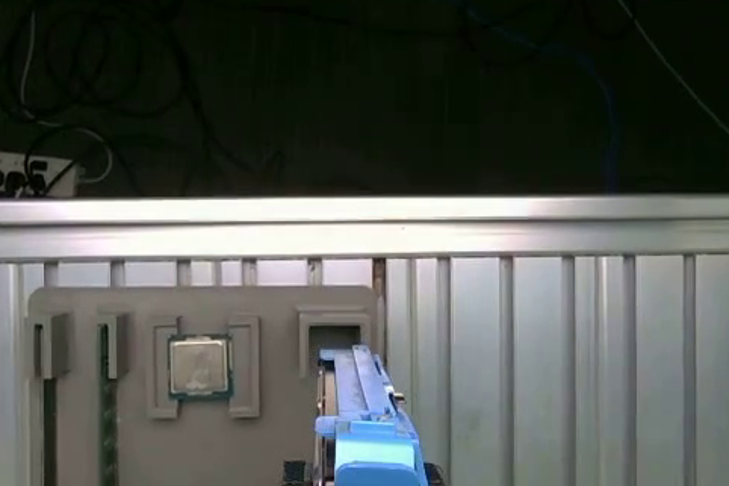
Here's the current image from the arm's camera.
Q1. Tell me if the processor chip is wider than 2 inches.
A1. No.

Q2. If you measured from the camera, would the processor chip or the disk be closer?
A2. disk

